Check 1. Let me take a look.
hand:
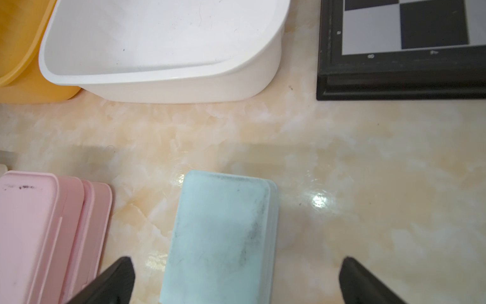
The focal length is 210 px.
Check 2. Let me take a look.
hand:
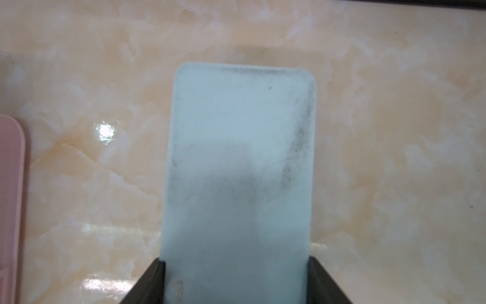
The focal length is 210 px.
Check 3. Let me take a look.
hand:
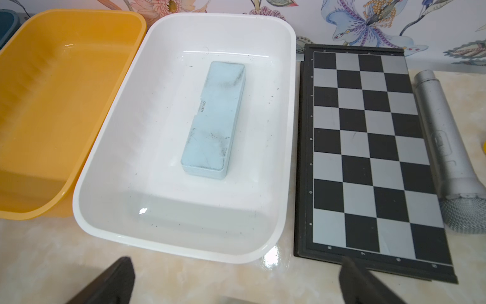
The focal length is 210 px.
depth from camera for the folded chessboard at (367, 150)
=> 28.8 cm
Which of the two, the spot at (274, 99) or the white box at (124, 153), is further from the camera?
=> The spot at (274, 99)
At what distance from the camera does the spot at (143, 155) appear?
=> 33.9 cm
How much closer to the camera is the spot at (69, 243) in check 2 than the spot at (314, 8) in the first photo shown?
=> 8.2 cm
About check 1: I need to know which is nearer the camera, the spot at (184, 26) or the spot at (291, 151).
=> The spot at (291, 151)
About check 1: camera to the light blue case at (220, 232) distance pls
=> 13.4 cm
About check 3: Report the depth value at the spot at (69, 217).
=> 30.8 cm
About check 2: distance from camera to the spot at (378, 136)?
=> 14.8 cm
